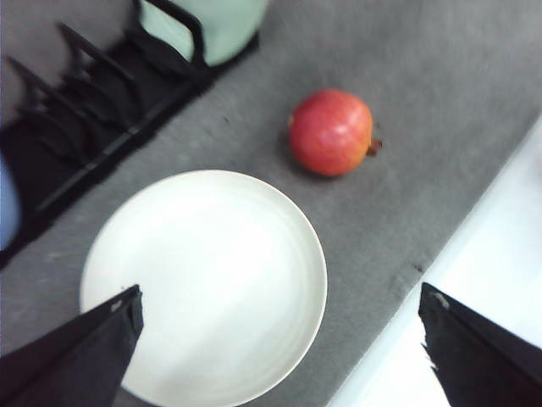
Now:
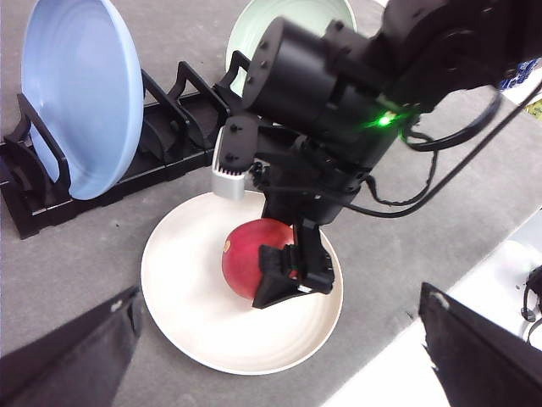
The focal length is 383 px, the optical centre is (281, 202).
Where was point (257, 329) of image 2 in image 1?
[236, 341]
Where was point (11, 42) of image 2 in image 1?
out of view
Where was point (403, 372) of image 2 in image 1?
[417, 342]
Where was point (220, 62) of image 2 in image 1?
out of view
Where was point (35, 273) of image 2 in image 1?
out of view
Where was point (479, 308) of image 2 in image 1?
[506, 232]
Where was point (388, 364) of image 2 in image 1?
[397, 337]
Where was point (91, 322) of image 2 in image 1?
on the gripper
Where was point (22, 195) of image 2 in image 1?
out of view
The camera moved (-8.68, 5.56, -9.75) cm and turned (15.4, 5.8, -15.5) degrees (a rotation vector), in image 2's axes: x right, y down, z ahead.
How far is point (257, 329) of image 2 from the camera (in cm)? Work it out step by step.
Same point in image 1: (236, 341)
Lens distortion: small
Without the rotation = (236, 341) rotated by (-15.4, -5.8, 15.5) degrees = (129, 450)
Disparity in x = 129 - 257 = -128 px
Pixels from centre = 129 - 281 = -152 px
Depth = (focal length × move right - pixels from centre × move ahead) / disparity = (383 × (-8.68) - (-152) × (-9.75)) / (-128) = (-3324.44 - 1482) / (-128) = -4806.44 / (-128) = 37.6 cm
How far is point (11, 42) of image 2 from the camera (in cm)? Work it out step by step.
Same point in image 1: out of view, so can't triangulate
Depth by eye ≈ 54.9 cm
